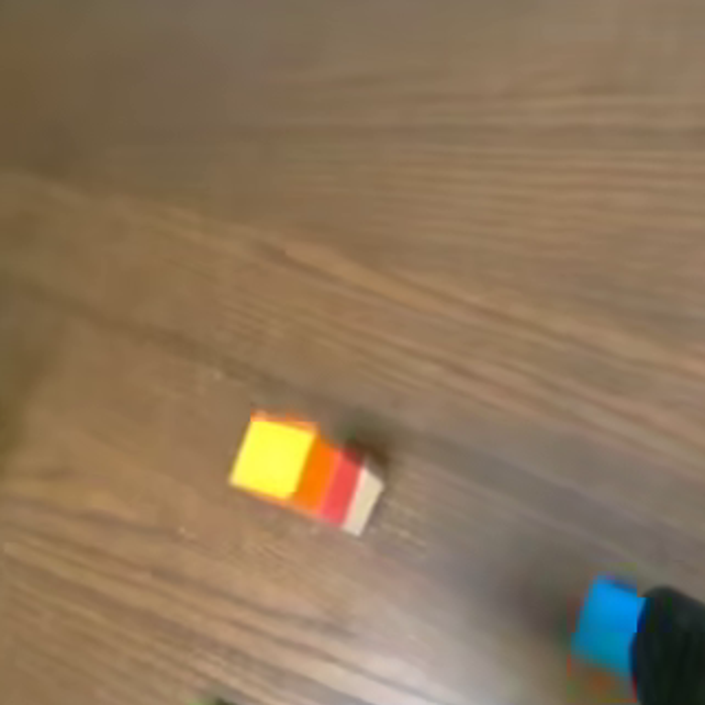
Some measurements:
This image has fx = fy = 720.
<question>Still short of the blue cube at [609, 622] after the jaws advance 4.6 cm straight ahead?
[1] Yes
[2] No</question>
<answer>1</answer>
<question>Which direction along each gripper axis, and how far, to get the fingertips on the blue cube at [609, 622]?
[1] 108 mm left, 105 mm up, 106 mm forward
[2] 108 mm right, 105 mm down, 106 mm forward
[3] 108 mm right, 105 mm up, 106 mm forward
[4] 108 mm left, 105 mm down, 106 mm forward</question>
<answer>2</answer>
